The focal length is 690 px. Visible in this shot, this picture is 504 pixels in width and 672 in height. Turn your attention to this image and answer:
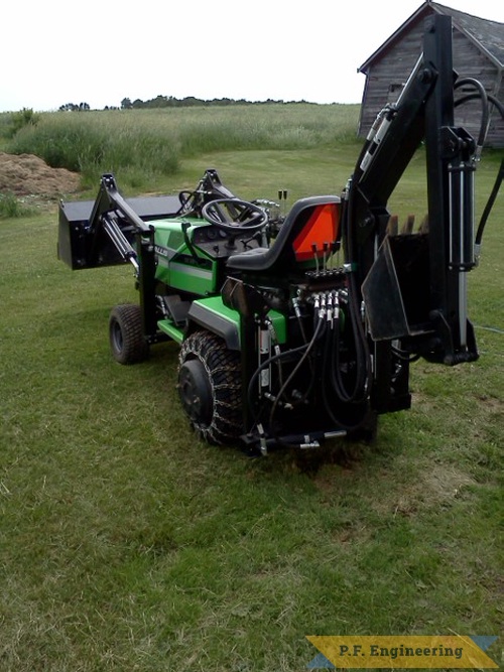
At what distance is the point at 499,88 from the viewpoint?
18.1 metres

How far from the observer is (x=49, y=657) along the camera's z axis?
8.07ft

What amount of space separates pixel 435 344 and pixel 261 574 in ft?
3.96

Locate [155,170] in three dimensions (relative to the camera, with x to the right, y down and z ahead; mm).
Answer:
(-2325, -3993, 16562)

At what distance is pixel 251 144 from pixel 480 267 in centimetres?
1643

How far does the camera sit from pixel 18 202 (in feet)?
47.0

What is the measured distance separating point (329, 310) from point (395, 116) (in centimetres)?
92

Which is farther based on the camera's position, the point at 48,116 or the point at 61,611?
the point at 48,116

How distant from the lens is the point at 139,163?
16500 millimetres

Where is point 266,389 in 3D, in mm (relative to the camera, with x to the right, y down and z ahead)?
(73, 265, 3406)

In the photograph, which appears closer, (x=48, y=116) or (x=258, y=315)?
(x=258, y=315)

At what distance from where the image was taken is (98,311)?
6.70 metres

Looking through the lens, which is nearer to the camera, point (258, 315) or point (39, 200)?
point (258, 315)

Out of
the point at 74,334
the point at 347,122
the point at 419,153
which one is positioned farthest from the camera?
the point at 347,122

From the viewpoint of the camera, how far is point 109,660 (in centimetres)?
244

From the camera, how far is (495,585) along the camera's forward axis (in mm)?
2750

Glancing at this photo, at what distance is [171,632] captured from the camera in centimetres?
256

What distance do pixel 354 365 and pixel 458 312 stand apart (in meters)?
0.74

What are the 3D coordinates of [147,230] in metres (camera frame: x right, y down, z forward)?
(-0.71, -0.72, 4.67)

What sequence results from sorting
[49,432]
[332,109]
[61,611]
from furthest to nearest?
[332,109] > [49,432] > [61,611]

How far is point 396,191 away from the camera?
14602 mm

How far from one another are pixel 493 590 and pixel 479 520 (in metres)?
0.48

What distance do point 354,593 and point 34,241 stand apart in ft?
30.6
